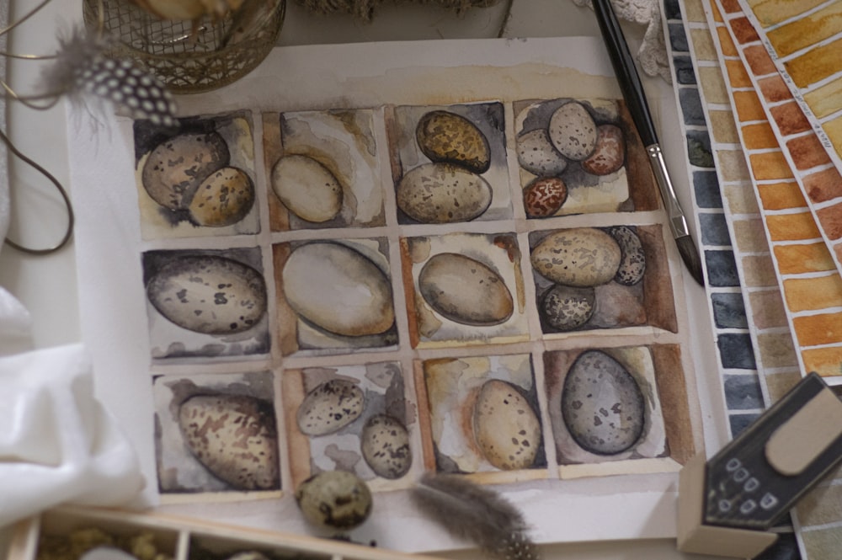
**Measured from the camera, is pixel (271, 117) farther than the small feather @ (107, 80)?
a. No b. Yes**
b

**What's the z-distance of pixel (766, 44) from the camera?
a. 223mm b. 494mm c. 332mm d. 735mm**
d

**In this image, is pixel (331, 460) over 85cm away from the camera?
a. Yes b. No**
b

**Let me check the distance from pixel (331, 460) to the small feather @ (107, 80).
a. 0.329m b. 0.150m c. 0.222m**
c

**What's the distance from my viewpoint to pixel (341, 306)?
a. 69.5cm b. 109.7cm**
a

